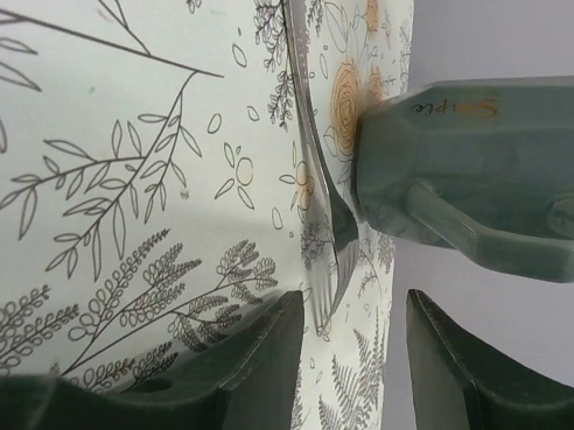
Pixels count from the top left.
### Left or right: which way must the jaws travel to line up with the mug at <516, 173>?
right

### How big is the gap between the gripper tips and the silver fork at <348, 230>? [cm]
4.0

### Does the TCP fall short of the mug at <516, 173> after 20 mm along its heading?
yes

